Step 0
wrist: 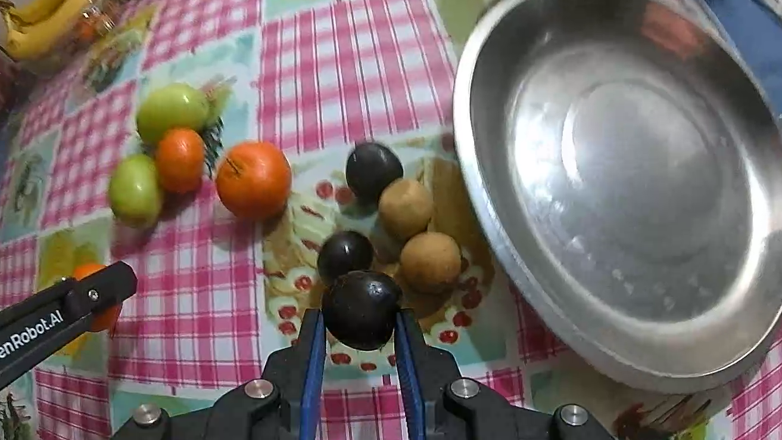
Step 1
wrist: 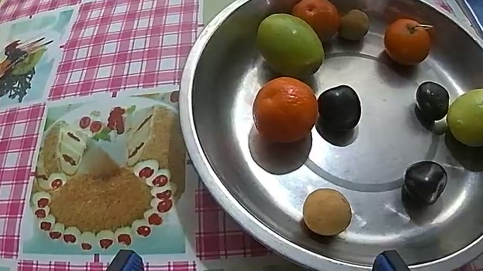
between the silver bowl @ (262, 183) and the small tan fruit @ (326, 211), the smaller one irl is the small tan fruit.
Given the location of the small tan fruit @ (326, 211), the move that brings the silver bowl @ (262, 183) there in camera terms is 33 millimetres right, 13 millimetres down and 31 millimetres back.
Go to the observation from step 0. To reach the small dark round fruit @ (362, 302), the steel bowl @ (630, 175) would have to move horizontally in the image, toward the left.
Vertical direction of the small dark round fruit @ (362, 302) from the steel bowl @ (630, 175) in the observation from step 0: down
